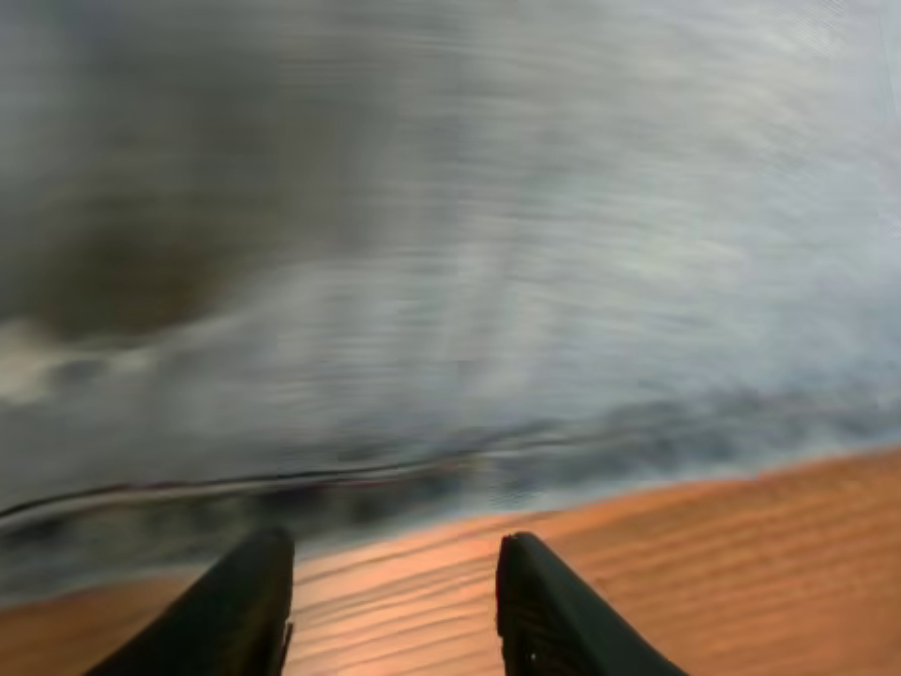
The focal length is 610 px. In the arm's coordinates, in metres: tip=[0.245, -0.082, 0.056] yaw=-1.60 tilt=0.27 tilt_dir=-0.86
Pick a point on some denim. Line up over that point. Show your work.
Denim: at (353, 271)
Where the gripper would land: (345, 400)
Offset right in the image ≈ 0.003 m
Offset up in the image ≈ 0.033 m
Image right, in the arm's axes = (cos(yaw), sin(yaw)) = (cos(-1.60), sin(-1.60)) = (-0.029, -1.000)
Image up, in the arm's axes = (-sin(yaw), cos(yaw)) = (1.000, -0.029)
Move = offset right × image right + offset up × image up = 0.003 × (-0.029, -1.000) + 0.033 × (1.000, -0.029) = (0.033, -0.004) m
New position = tip + move = (0.245, -0.082) + (0.033, -0.004) = (0.278, -0.086) m
Length of the move = √(0.033² + (-0.004)²) = 0.033 m
Already lined up (within 0.02 m)? 0.033 ≥ 0.02, so no
